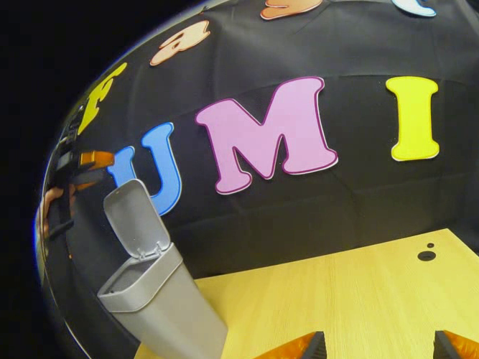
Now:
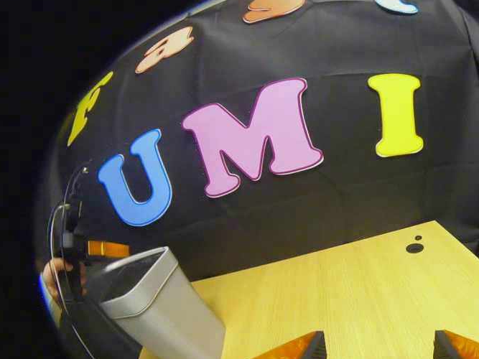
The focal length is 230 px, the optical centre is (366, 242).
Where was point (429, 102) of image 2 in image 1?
[446, 107]
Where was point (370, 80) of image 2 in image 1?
[388, 82]
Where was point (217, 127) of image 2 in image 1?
[231, 123]
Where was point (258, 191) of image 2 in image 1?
[270, 190]
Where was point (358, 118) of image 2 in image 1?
[375, 120]
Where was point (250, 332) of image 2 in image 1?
[253, 333]
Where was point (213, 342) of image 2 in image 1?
[214, 342]
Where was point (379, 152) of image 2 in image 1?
[394, 156]
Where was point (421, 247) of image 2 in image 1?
[433, 255]
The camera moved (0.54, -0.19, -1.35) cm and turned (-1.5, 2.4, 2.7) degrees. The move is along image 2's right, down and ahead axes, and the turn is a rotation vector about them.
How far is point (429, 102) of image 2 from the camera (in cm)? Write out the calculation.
Match in image 1: (446, 107)
Lens distortion: too large to triangulate
Estimated depth ≈ 51.9 cm
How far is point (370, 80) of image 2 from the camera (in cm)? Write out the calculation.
Match in image 1: (388, 82)
Lens distortion: too large to triangulate
Estimated depth ≈ 45.3 cm
